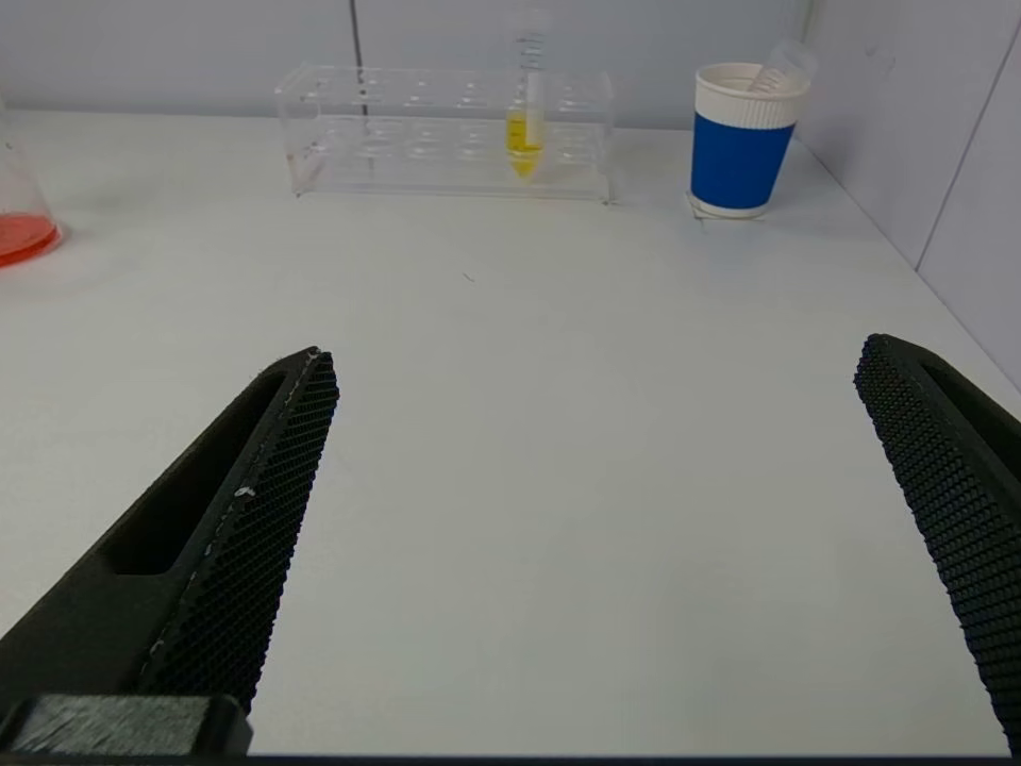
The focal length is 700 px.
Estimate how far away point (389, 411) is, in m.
0.326
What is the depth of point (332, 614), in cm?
24.1
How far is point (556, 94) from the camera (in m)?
0.582
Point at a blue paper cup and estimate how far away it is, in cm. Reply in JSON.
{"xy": [743, 118], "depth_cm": 45.3}
